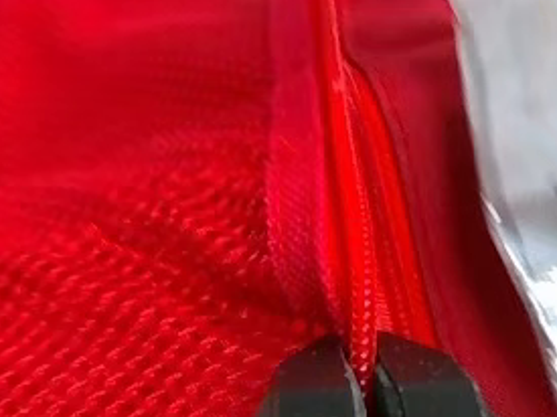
From the spot at x=213, y=189, how far is the zipper at x=341, y=183 in mm?
21 millimeters

How much is the distance from the spot at x=102, y=361 to the spot at x=189, y=280 in mm?
17 millimeters

What depth does the camera see the zipper at x=341, y=183 at in mm?
113 millimeters

